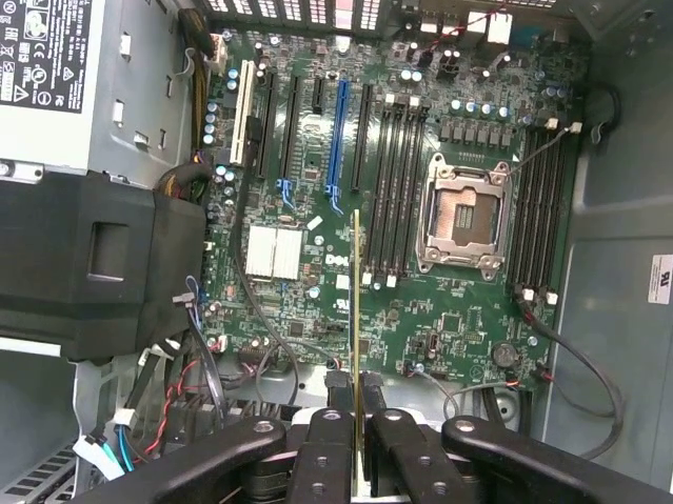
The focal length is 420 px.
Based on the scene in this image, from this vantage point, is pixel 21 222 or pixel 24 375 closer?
pixel 21 222

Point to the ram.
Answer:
(358,306)

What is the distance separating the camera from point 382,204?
0.36m

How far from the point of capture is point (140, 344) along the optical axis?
0.25 m

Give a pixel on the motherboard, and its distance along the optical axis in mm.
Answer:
(463,326), 363 mm

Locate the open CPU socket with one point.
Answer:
(463,209)

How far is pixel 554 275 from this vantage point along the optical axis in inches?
14.17

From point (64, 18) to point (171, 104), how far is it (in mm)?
99

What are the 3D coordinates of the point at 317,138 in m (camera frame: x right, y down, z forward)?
(-0.016, -0.099, 0.361)

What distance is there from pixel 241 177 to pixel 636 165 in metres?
0.30

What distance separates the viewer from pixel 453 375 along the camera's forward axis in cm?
36.4

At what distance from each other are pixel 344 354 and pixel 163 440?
0.512 feet

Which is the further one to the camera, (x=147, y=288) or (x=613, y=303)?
(x=613, y=303)

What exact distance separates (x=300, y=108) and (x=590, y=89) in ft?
0.82

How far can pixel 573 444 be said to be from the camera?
31.8 cm

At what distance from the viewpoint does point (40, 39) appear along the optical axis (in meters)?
0.21

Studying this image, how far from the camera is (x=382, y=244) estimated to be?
35.9 cm

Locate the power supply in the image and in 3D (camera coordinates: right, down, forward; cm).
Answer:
(63, 75), at (-14.2, -9.2, 21.4)

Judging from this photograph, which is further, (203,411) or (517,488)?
(203,411)

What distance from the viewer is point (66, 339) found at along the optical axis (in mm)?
224

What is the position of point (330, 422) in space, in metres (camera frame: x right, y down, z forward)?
(-0.002, 0.044, 0.106)
